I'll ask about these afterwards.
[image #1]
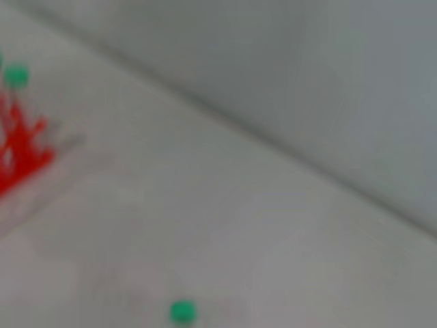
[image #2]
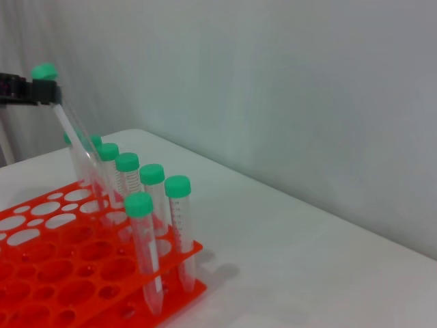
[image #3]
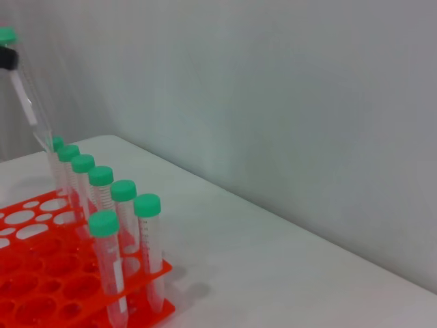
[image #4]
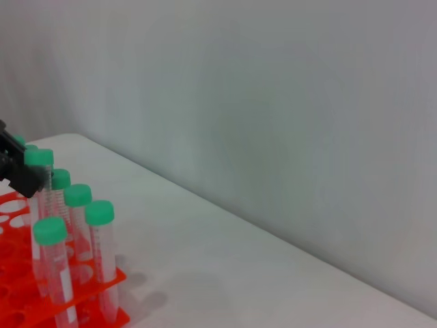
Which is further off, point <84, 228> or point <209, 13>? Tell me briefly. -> Point <209, 13>, I'd say.
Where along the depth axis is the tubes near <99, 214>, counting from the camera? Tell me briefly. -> 32.7 cm, roughly.
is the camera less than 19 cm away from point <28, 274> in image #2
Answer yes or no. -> No.
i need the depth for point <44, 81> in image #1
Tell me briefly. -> Close to 54.7 cm.
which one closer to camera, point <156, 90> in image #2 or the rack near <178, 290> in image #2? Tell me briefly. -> The rack near <178, 290> in image #2, I think.
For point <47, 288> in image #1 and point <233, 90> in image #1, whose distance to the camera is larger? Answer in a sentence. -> The more distant is point <233, 90> in image #1.
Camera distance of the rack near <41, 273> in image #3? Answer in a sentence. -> I'd estimate 37.9 cm.
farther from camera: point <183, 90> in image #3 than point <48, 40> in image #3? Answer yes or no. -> No.
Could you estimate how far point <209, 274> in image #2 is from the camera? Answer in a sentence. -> That's 42.2 cm.
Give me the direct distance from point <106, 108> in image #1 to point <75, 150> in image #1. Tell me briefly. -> Estimated: 8.2 cm.
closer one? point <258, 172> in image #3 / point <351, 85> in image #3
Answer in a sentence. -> The closer one is point <351, 85> in image #3.
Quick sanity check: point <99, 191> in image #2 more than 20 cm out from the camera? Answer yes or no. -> Yes.
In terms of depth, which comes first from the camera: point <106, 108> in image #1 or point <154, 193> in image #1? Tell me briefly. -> Looks like point <154, 193> in image #1.
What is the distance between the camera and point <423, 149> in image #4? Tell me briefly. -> Around 35.7 cm.
